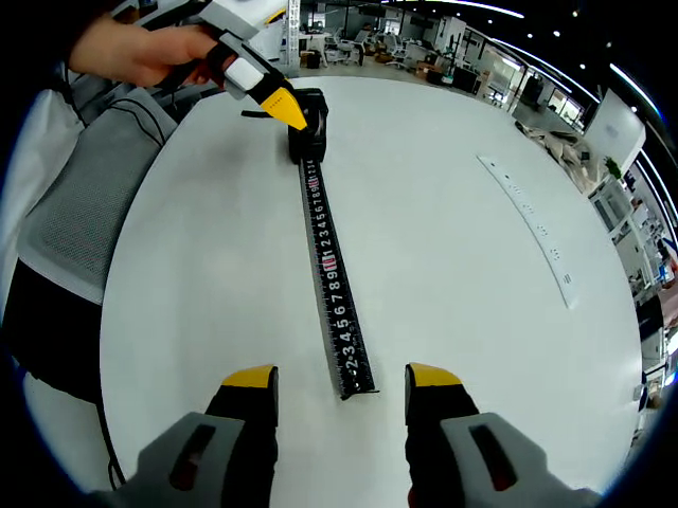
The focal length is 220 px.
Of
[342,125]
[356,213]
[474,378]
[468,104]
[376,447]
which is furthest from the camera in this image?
[468,104]

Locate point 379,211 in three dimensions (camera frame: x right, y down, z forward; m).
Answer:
(0.038, -0.052, 0.225)

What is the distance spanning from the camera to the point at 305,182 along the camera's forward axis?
228 millimetres

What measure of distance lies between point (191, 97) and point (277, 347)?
4.157 feet

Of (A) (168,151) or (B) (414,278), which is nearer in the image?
(B) (414,278)

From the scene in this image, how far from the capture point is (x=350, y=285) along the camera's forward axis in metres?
0.183

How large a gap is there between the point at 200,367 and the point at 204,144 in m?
0.333

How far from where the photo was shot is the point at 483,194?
10.31 inches

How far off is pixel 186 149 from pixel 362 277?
1.175ft

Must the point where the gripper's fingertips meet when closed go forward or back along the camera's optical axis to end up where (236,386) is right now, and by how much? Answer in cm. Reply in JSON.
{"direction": "back", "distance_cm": 5.0}

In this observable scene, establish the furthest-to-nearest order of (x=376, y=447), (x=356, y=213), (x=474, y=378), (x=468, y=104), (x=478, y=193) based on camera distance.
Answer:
(x=468, y=104) → (x=478, y=193) → (x=356, y=213) → (x=474, y=378) → (x=376, y=447)

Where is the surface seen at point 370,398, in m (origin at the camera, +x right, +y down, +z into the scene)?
(0.020, 0.099, 0.140)

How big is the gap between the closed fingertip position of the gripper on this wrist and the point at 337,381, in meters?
0.032

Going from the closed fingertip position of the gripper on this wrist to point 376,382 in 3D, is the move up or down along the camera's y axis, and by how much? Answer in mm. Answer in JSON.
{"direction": "down", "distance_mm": 27}

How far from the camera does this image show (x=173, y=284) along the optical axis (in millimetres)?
168

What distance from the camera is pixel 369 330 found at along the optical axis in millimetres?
166

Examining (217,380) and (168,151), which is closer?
(217,380)

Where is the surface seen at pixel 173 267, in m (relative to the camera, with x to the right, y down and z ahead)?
(-0.168, 0.005, 0.176)

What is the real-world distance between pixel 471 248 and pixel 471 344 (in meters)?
0.103

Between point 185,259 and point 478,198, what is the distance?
35.4 centimetres

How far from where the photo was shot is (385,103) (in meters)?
0.390

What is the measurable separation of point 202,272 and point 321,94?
0.226m

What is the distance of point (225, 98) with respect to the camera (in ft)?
1.313

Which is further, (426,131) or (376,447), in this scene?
(426,131)

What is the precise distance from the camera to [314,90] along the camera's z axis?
20.6 centimetres

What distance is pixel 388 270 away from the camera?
0.629 feet

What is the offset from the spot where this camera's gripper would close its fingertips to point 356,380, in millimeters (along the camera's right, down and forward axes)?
(5, 17, 8)
